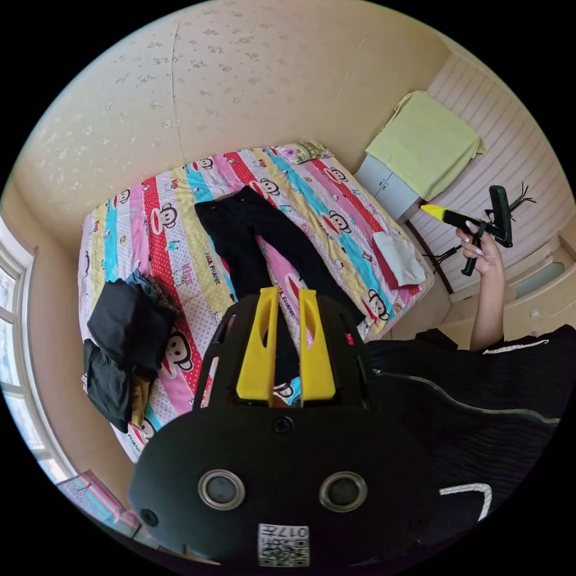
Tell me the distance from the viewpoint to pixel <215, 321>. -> 28.9 inches.
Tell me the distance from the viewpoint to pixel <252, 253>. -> 34.4 inches.
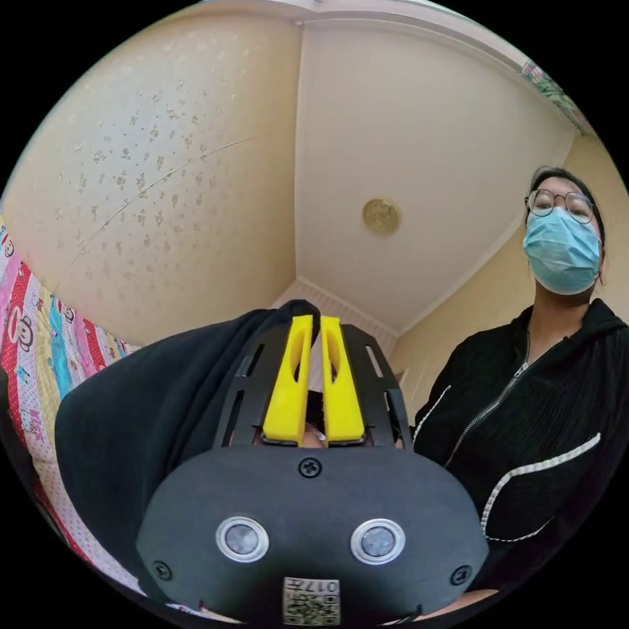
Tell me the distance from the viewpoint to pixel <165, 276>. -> 57.4 inches.
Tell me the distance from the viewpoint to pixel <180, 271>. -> 62.3 inches.
